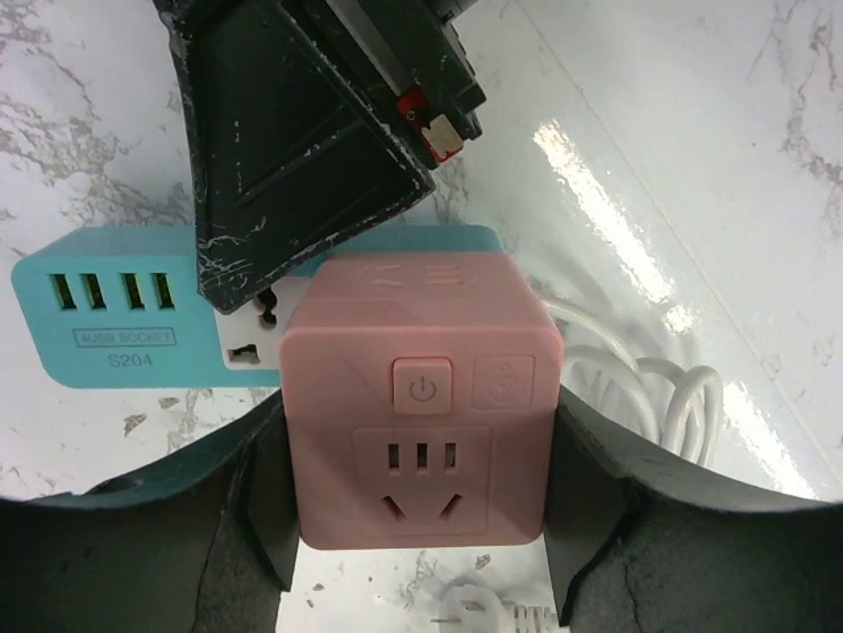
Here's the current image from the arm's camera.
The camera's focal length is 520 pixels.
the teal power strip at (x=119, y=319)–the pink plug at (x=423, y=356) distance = 0.11 m.
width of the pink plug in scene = 0.06 m.
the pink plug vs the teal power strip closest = The pink plug.
